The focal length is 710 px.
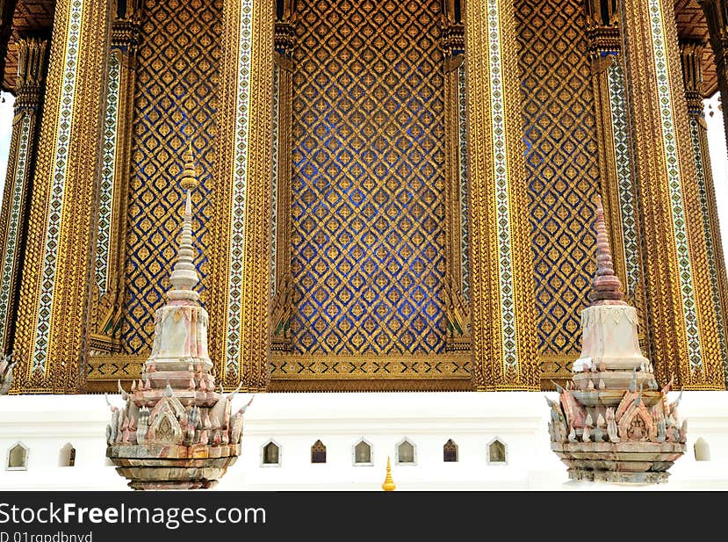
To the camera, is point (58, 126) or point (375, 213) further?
point (375, 213)

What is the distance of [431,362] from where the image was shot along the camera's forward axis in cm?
867

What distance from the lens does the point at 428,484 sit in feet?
12.4

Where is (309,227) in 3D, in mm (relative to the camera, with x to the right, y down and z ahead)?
(-699, -565, 9177)

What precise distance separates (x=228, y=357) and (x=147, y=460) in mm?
3793

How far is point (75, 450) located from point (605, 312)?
121 inches

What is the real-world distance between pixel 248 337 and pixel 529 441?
11.1 feet

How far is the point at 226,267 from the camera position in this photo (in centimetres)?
694

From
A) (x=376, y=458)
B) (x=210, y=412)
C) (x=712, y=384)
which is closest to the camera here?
(x=210, y=412)

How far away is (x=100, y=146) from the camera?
25.0 ft

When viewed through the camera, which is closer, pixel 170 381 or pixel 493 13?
pixel 170 381

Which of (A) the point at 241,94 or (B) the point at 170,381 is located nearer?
(B) the point at 170,381

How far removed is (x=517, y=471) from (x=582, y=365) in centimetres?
96

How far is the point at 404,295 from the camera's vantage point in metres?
8.95

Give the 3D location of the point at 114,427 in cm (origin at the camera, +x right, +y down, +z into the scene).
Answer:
(-104, 65, 300)

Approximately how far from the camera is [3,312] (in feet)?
33.4

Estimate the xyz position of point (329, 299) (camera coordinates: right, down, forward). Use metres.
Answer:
(-0.43, 0.36, 8.94)

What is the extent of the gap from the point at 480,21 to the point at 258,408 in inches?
204

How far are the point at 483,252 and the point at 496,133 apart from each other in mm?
1262

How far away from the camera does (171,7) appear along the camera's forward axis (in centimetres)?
979

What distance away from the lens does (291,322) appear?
8815 millimetres

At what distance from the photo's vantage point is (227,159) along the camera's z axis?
7.20 meters

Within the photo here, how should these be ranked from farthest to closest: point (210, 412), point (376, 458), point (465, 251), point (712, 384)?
point (465, 251) > point (712, 384) > point (376, 458) > point (210, 412)
